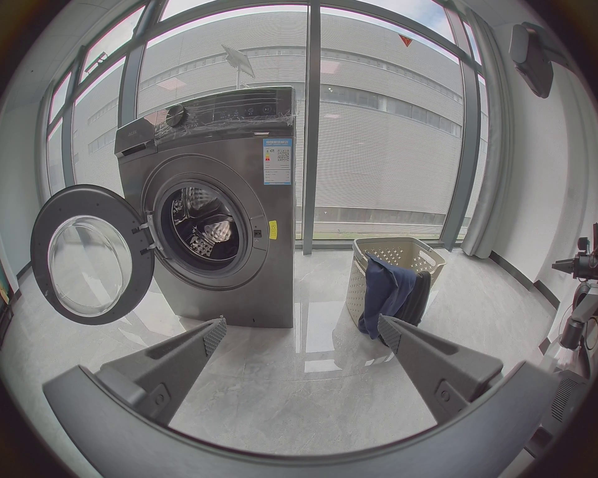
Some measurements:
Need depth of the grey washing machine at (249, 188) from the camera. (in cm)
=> 38.7
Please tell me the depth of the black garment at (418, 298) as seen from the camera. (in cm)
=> 50.2
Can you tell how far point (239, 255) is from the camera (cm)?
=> 47.8
